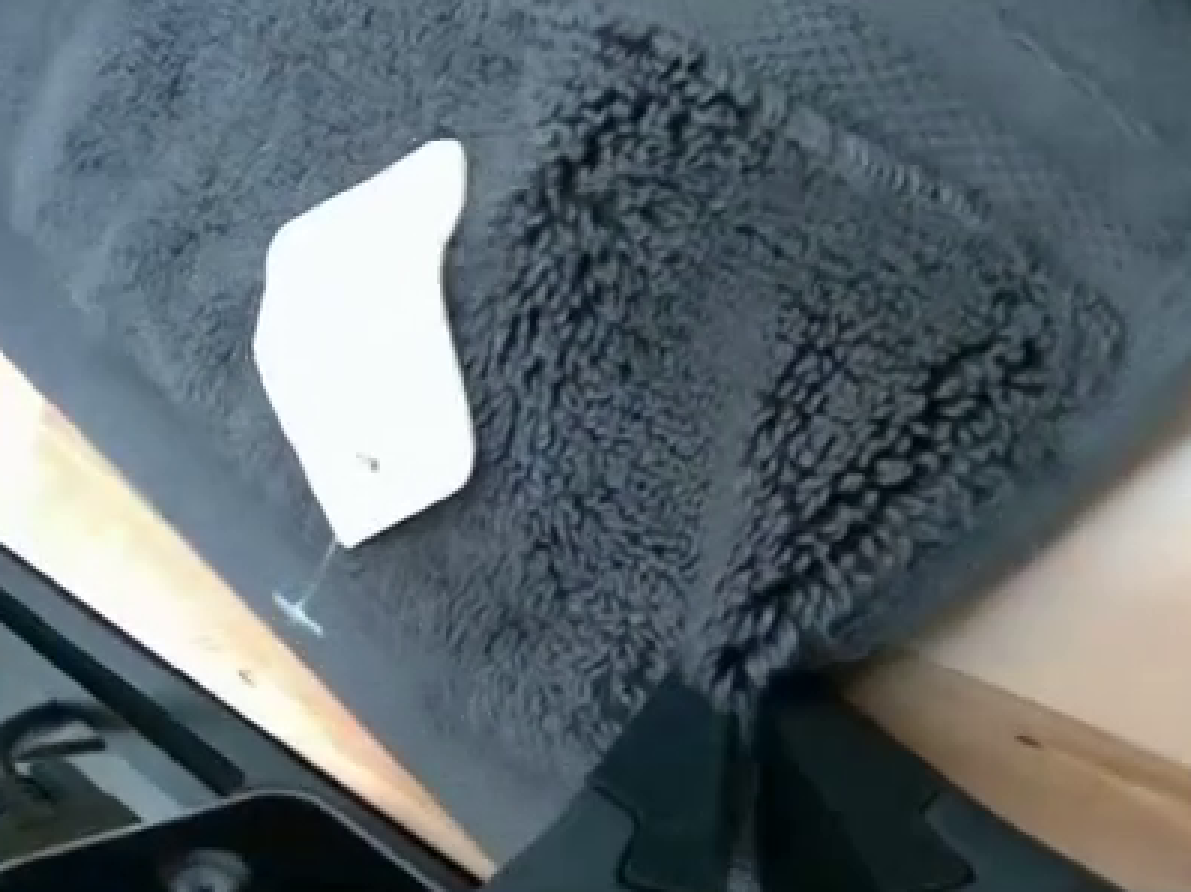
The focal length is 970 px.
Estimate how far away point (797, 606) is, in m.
0.102
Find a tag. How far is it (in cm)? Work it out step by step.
Location: (372, 342)
Opposite edges: (358, 182), (366, 539)
Span in pixels = sqrt((366 - 358)**2 + (539 - 182)**2) = 357 px
Physical span ~ 5.1 cm
Depth = focal length * physical span / span in pixels = 970 * 5.1 / 357 = 13.9 cm
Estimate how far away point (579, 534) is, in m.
0.118
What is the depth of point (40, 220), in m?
0.185
